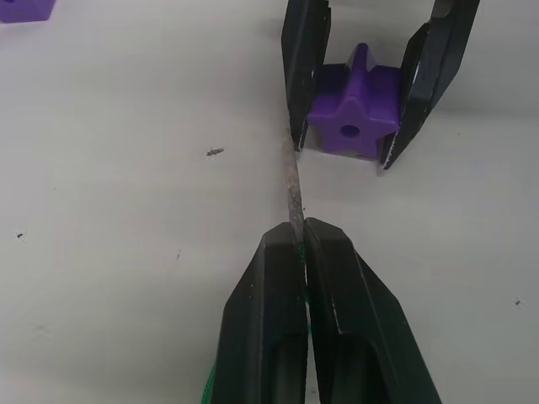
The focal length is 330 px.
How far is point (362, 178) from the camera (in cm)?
12.9
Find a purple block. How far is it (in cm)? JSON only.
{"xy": [354, 109], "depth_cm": 11.0}
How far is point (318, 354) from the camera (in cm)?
6.8
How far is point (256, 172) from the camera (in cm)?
12.9
